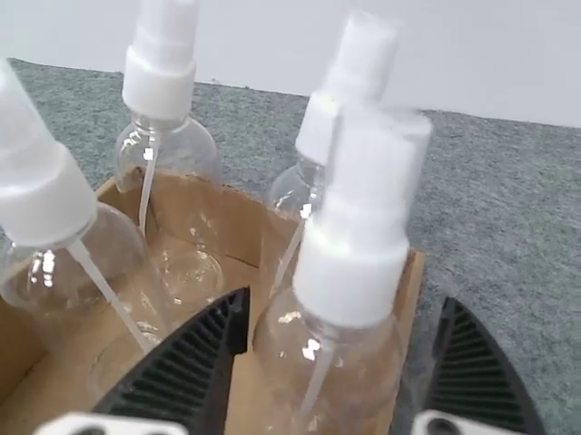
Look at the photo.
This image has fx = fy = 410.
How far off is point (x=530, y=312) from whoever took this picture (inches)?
10.6

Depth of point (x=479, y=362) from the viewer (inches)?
3.7

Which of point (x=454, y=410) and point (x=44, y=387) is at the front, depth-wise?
point (x=454, y=410)

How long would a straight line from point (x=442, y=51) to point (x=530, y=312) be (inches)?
10.5

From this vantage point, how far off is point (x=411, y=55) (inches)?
16.4

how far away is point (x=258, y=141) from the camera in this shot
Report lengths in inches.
15.4

